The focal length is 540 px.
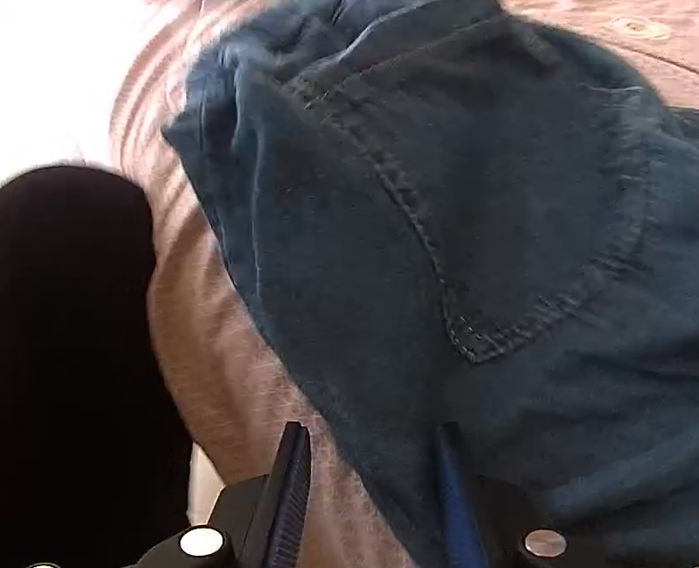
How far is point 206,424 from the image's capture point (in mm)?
187

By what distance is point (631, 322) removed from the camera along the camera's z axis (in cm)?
11.6

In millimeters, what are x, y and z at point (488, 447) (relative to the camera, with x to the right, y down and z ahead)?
(32, 38, 119)

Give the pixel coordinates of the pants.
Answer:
[594, 275]

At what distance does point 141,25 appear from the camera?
0.406 metres

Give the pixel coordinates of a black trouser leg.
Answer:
[23, 389]

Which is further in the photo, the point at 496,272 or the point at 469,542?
the point at 496,272

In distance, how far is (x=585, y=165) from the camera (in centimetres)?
14.2

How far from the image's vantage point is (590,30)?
265 millimetres

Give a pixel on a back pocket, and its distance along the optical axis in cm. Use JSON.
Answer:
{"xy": [487, 204], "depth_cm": 14.3}

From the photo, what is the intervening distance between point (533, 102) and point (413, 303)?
0.080m

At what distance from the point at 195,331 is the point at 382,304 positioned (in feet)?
0.337

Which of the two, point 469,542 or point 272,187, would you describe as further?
point 272,187

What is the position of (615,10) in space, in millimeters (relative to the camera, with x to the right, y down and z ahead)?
(165, -174, 277)

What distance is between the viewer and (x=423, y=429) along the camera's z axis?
0.120 meters

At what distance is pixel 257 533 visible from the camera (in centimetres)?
7.9

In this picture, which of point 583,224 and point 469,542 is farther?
point 583,224

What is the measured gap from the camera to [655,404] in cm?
11.1

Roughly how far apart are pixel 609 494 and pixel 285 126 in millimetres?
121

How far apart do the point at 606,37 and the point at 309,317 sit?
0.821ft
